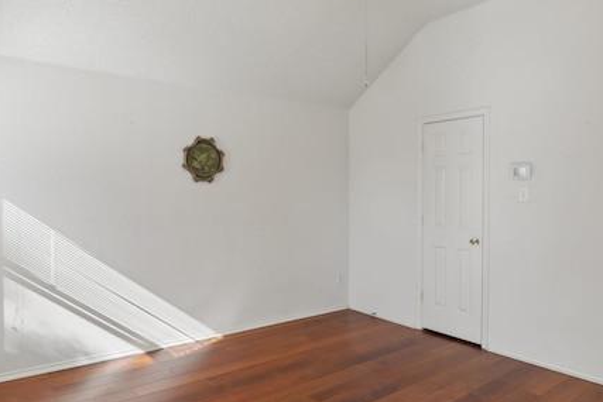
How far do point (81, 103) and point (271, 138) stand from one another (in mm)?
1829

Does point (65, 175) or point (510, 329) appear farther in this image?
point (510, 329)

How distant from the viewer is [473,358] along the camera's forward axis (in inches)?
138

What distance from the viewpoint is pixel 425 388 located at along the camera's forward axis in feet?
9.73

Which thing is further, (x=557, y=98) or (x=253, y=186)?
(x=253, y=186)

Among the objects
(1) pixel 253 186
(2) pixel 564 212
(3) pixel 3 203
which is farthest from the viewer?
(1) pixel 253 186

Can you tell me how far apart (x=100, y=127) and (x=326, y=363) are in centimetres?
257

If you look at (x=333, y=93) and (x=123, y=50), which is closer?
(x=123, y=50)

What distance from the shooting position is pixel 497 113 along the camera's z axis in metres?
3.63

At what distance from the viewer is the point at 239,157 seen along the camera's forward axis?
4.02 metres

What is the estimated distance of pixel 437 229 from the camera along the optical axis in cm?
408

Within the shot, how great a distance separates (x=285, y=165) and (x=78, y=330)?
2416mm

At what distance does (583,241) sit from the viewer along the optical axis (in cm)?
321

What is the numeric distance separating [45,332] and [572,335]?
12.6 feet

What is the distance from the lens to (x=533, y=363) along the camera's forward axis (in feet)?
11.3

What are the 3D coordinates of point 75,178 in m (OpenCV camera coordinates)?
(-1.73, -0.17, 3.05)

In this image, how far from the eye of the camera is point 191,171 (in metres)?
3.67

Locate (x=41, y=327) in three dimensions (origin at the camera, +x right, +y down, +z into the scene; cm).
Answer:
(-191, 93, 295)

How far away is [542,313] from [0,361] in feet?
13.1

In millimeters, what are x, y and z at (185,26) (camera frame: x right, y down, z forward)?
(-875, -1316, 3047)

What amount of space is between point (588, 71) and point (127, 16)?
3.28 m

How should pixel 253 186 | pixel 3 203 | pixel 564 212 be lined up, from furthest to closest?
pixel 253 186, pixel 564 212, pixel 3 203

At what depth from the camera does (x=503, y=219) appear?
11.8 feet
